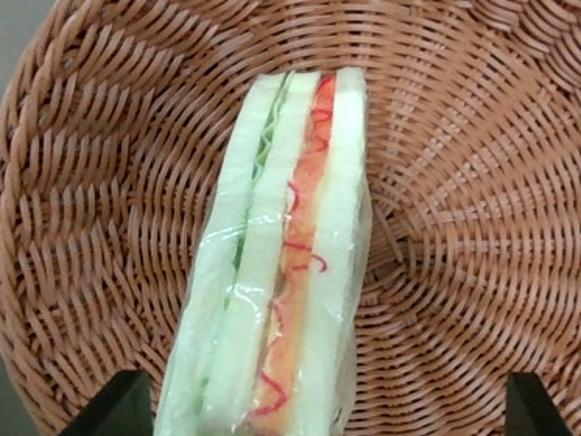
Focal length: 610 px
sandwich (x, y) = (279, 271)
